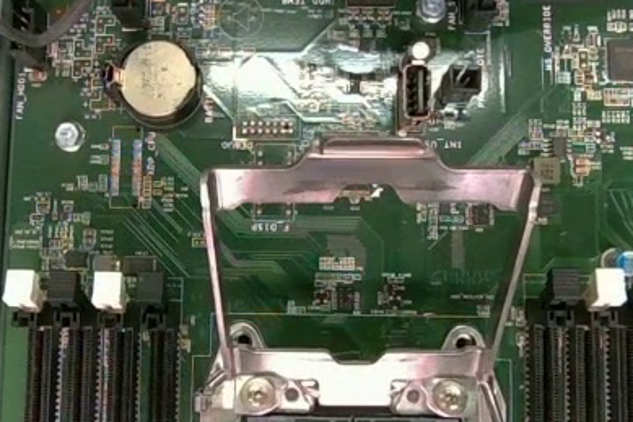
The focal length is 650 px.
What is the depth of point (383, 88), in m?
0.17
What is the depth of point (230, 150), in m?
0.17
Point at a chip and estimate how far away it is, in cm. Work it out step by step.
Location: (627, 52)
Edge pixels: (629, 39), (629, 82)
Apparent span = 82 - 39 = 43 px
True span ~ 1.1 cm
Depth = focal length * true span / apparent span = 650 * 1.1 / 43 = 16.6 cm
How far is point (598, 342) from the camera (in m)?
0.16
